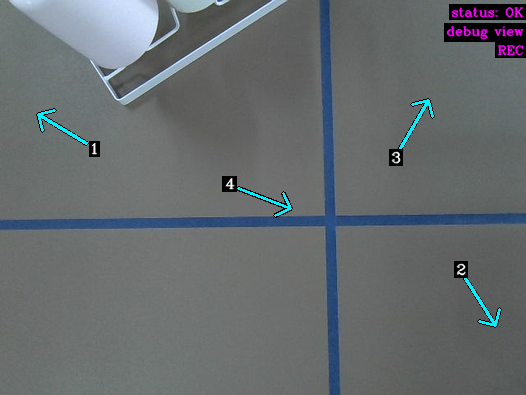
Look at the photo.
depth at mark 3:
0.370 m
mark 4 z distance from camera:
0.369 m
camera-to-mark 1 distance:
0.392 m
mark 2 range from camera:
0.350 m
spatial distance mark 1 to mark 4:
0.275 m
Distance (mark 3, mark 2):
0.219 m
